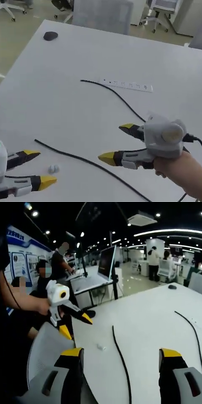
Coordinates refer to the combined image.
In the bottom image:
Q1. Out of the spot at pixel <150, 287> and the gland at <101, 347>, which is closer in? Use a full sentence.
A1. Between the spot at pixel <150, 287> and the gland at <101, 347>, the one more in the foreground is the gland at <101, 347>.

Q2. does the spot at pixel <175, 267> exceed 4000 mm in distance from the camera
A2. no

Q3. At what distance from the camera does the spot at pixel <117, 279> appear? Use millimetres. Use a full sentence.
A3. From the viewpoint of this photo, the spot at pixel <117, 279> is 712 mm away.

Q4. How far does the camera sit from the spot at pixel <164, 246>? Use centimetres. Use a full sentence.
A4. The distance from the camera to the spot at pixel <164, 246> is 380.6 cm.

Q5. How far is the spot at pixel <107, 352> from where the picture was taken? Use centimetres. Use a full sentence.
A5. The camera is separated from the spot at pixel <107, 352> by 30.8 cm.

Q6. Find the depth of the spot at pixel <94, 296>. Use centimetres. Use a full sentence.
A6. From the lens, the spot at pixel <94, 296> is about 243.1 cm away.

